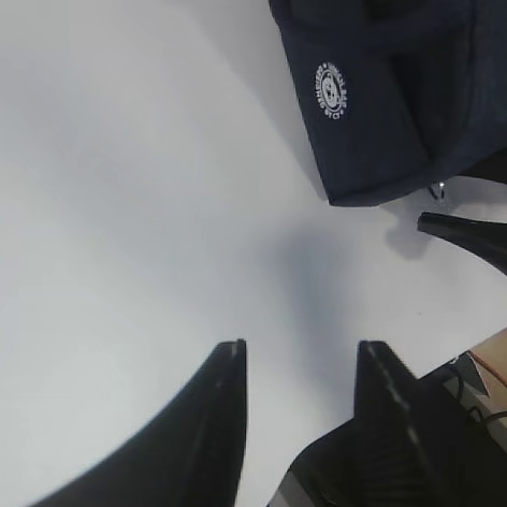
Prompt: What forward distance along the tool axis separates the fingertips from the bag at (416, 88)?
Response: Approximately 17.0 centimeters.

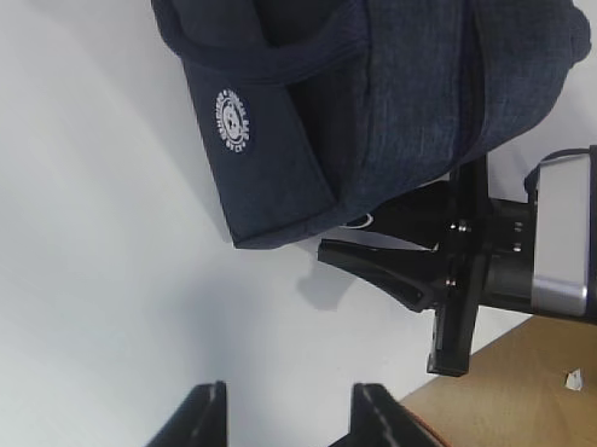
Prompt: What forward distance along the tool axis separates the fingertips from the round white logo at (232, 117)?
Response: Approximately 23.7 centimeters.

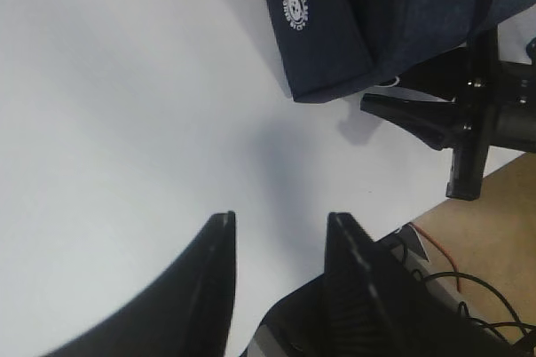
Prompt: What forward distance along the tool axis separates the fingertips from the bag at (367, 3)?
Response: Approximately 16.5 centimeters.

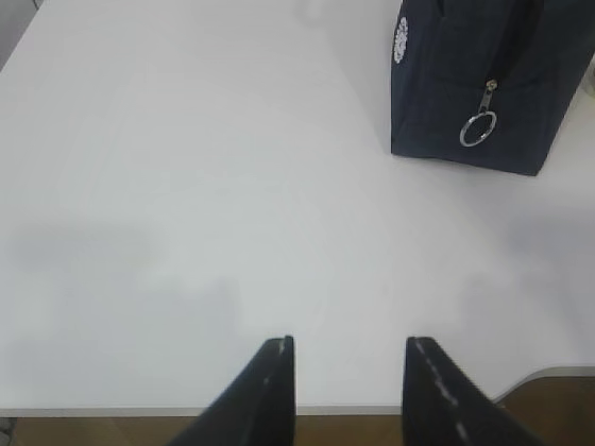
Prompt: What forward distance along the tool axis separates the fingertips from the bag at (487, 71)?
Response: Approximately 17.8 centimeters.

